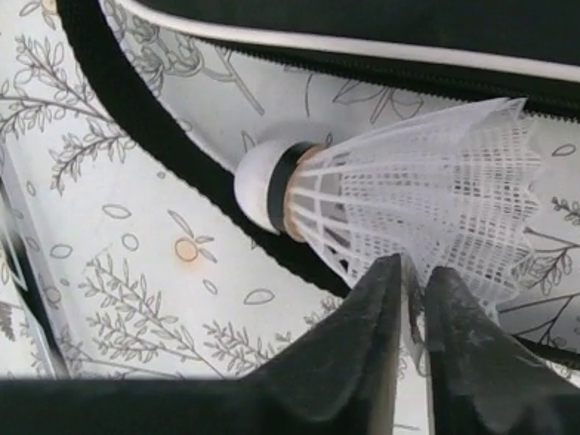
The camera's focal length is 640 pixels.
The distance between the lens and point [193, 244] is 22.0 centimeters.
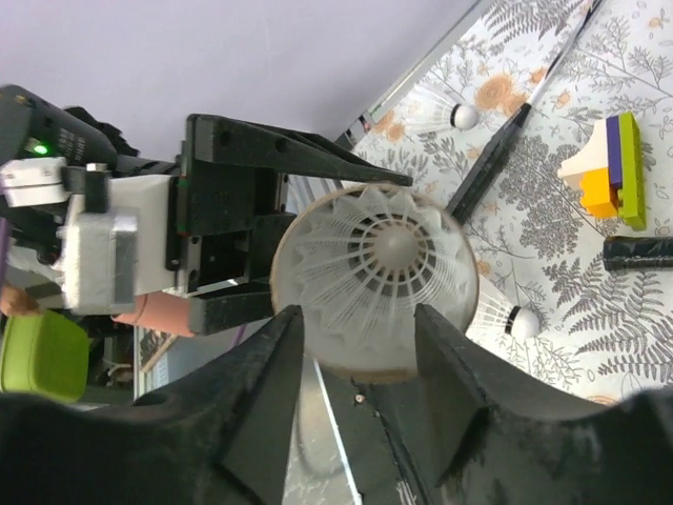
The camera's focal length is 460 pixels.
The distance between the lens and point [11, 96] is 23.7 centimeters.
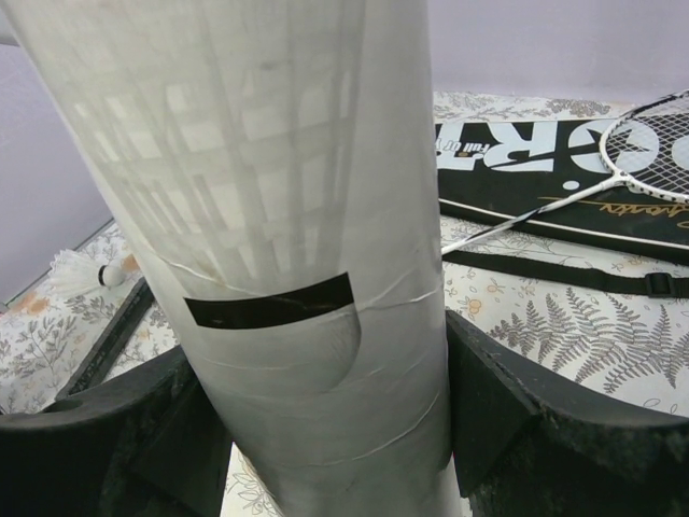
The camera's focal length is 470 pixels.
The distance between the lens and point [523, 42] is 64.0 centimeters.
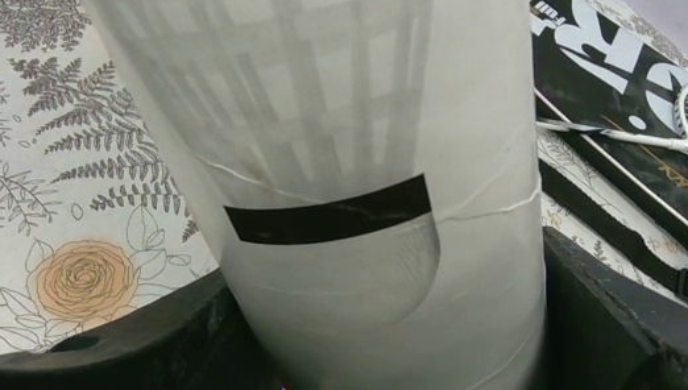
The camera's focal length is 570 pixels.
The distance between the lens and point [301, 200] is 7.2 centimeters.
